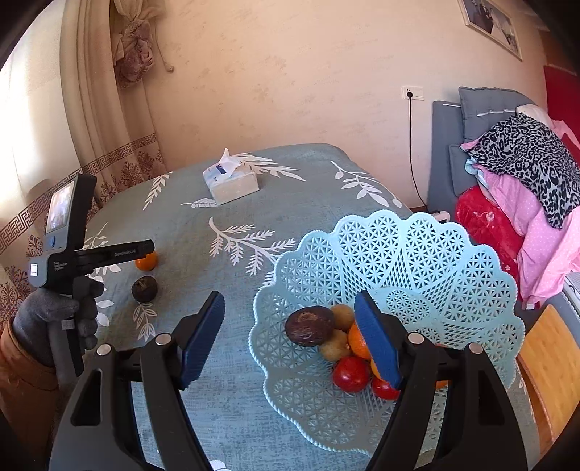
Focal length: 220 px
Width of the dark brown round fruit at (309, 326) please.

3.6 centimetres

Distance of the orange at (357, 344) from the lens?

14.5 centimetres

